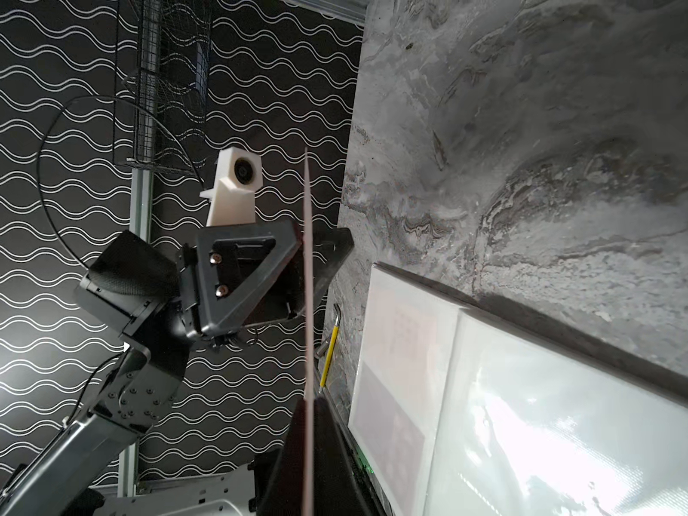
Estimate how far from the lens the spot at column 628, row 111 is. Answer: approx. 0.182 meters
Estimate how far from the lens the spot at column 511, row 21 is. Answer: approx. 0.257 meters
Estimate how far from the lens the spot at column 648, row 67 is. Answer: approx. 0.176 meters
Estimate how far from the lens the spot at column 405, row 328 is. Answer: approx. 0.344 meters
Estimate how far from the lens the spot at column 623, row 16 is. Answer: approx. 0.187 meters
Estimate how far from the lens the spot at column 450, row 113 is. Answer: approx. 0.316 meters
